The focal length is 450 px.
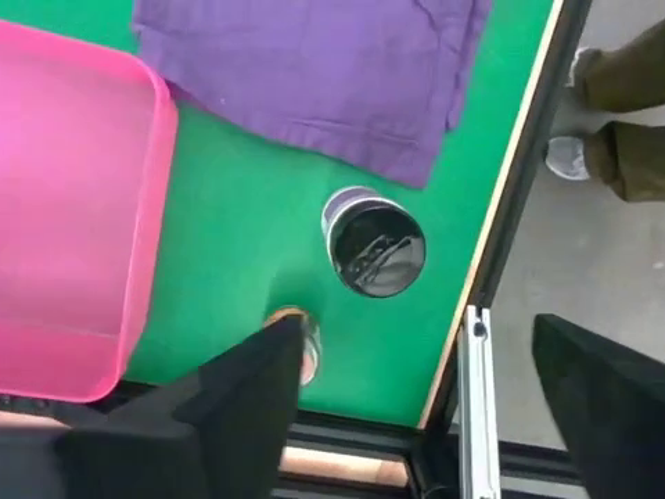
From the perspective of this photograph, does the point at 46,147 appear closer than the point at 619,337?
Yes

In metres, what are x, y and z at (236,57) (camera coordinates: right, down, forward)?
(-0.058, -0.117, 0.281)

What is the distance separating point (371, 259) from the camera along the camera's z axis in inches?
7.77

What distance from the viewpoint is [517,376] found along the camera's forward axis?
123.6cm

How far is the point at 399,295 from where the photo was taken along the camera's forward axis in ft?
1.10

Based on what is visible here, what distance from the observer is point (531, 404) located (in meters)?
1.26

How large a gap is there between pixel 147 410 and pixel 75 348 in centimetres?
27.7

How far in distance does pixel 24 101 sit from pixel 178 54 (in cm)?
9.7

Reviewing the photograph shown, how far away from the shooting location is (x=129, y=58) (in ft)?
0.73

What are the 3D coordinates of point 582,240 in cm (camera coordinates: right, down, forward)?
(68.3, -2.5, 115.7)

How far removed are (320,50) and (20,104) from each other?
18.2cm

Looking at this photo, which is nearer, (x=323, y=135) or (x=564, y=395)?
(x=564, y=395)

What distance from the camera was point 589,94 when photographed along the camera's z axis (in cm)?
101.8

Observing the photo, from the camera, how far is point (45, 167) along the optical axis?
0.30 metres

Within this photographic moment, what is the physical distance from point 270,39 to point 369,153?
9.2 cm

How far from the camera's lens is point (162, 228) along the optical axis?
12.20 inches

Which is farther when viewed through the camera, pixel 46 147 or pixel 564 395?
pixel 46 147

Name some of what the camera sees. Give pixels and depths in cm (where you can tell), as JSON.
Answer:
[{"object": "dark-topped jar", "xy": [376, 248], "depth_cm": 19.7}, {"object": "pink-topped jar", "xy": [309, 361]}]
